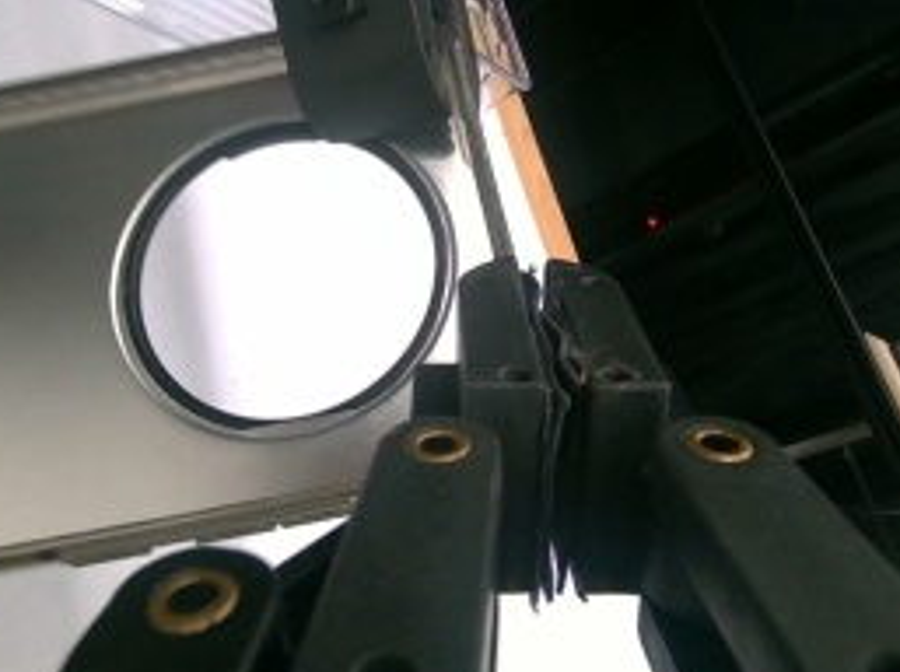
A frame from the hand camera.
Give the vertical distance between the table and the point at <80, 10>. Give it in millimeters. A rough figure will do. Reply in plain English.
The point at <80, 10> is 0 mm above the table.
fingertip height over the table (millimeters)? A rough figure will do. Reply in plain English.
The tool tip's height over the table is 145 mm.
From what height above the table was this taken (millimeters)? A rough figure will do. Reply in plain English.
The lens's height over the table is 200 mm.
